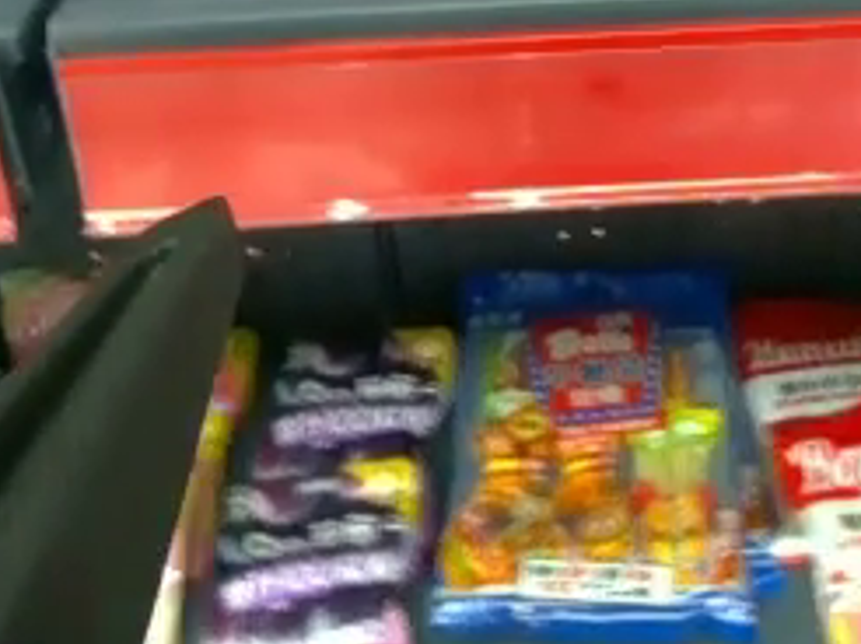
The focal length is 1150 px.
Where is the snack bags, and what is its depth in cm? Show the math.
Position in the image: (589, 453)
Edge pixels: (458, 449), (755, 465)
Span in the image = sqrt((755 - 458)**2 + (465 - 449)**2) = 297 px
Real span ~ 16.2 cm
Depth = focal length * real span / span in the image = 1150 * 16.2 / 297 = 62.7 cm
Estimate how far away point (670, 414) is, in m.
0.628
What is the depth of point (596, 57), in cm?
25.2
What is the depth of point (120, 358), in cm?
9.7
